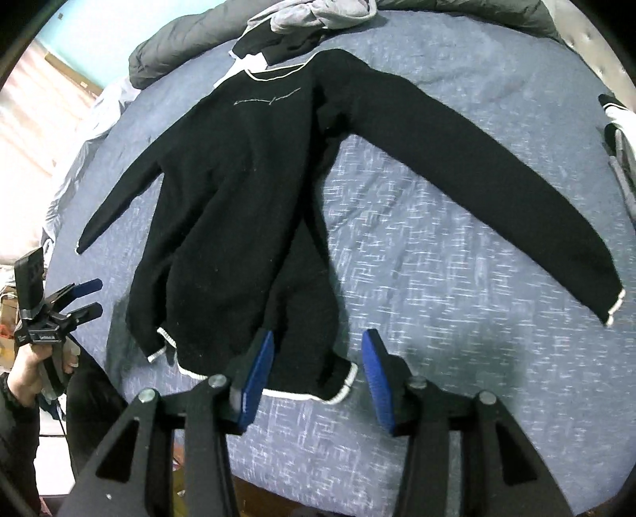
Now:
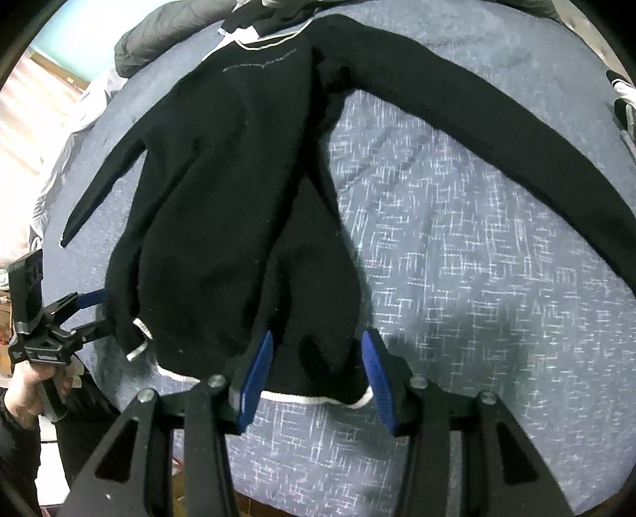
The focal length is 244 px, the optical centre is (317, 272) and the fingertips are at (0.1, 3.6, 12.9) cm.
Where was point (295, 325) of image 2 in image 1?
[290, 339]
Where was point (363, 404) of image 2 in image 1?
[338, 402]
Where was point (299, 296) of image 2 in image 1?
[293, 318]
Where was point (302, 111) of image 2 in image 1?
[303, 152]
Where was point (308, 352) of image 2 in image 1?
[298, 360]
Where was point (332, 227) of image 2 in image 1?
[321, 265]
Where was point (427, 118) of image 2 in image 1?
[410, 164]
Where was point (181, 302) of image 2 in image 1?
[203, 317]
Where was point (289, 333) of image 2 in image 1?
[285, 345]
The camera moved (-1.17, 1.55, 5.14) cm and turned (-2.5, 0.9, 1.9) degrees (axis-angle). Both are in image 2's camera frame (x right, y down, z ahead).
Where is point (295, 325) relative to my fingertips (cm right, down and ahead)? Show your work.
Same point in image 1: (290, 339)
Lens distortion: small
Corrected for the turn = (290, 339) rotated by (2.5, -0.9, -1.9) degrees = (288, 329)
Shift in x = 288 − 295 = -7 px, too small to triangulate
Depth by eye ≈ 15.4 cm
Right of the camera = (x − centre x) × depth / focal length = (295 − 317) × 15.4 / 244 = -1.4 cm
Down from the camera = (y − centre y) × depth / focal length = (325 − 272) × 15.4 / 244 = 3.3 cm
From the fingertips = (right, down, depth) − fingertips = (-1.4, 3.3, 15.4) − (0.1, 3.6, 12.9) = (-1.5, -0.3, 2.5) cm
If I closed now, would that point be between the fingertips? no
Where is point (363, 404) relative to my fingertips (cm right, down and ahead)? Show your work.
Same point in image 1: (338, 402)
Lens distortion: too large to triangulate
Depth by eye ≈ 13.5 cm
Right of the camera ≈ 2.9 cm
Down from the camera ≈ 8.3 cm
From the fingertips = (right, down, depth) − fingertips = (2.9, 8.3, 13.5) − (0.1, 3.6, 12.9) = (2.8, 4.7, 0.6) cm
If I closed now, would that point be between the fingertips? no
